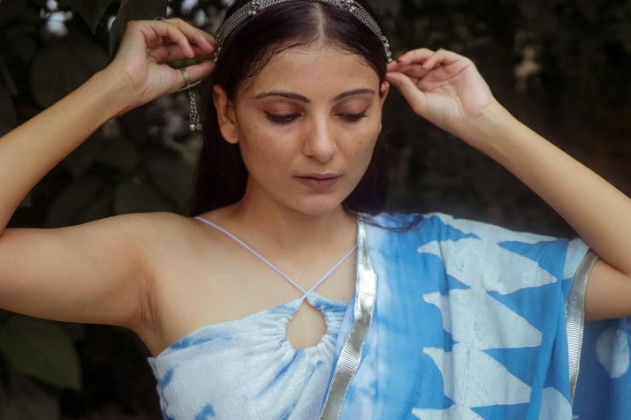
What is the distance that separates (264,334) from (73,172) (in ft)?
3.50

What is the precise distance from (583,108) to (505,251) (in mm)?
2255

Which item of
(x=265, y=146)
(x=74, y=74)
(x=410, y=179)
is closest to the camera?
(x=265, y=146)

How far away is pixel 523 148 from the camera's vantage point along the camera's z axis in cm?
165

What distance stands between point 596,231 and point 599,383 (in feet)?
1.02

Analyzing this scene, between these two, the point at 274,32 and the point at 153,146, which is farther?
the point at 153,146

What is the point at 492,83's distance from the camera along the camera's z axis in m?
3.31

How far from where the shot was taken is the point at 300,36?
5.07 ft

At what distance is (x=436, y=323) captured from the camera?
67.0 inches

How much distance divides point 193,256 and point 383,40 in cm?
47

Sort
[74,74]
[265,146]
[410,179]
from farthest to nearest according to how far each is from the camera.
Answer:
1. [410,179]
2. [74,74]
3. [265,146]

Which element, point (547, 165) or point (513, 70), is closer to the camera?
point (547, 165)

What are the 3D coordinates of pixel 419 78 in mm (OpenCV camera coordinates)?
(180, -228, 1778)

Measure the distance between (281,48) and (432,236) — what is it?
46 cm

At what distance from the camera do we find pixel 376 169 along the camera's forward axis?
1.92 m

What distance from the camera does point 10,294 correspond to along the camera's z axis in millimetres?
1496

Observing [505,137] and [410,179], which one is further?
[410,179]

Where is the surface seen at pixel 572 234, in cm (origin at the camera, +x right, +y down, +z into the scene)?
(76, 7, 305)

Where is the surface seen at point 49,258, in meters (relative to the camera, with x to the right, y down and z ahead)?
(-0.39, 0.07, 1.51)

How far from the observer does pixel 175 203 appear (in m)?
2.57

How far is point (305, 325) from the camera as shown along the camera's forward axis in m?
1.65

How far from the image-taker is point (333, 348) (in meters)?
1.62

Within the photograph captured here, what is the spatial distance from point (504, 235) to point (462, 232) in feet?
0.23
